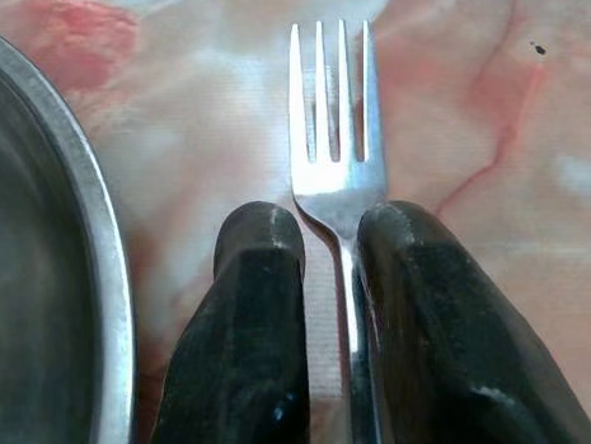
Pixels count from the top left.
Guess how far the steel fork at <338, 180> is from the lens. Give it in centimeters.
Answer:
Around 12.9 centimeters.
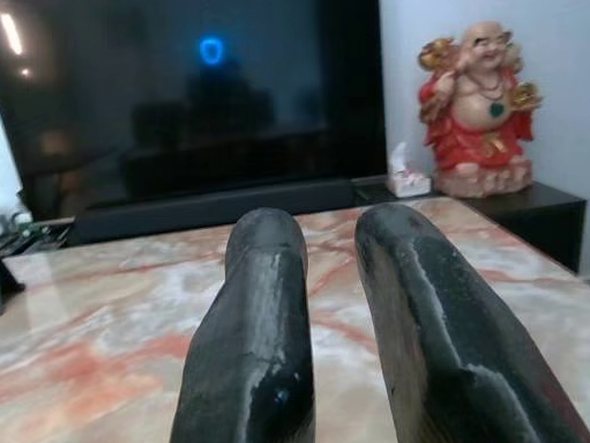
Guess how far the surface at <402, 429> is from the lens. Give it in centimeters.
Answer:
Around 7.9 centimeters.
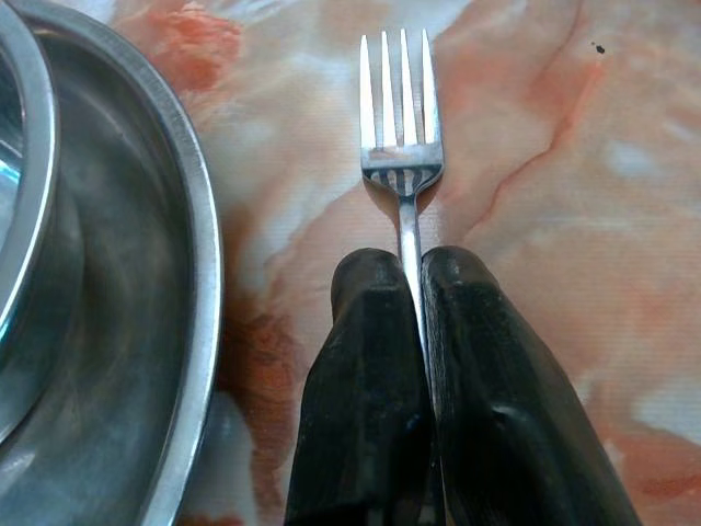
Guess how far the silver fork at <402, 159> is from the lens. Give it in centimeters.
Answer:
Around 12.7 centimeters.
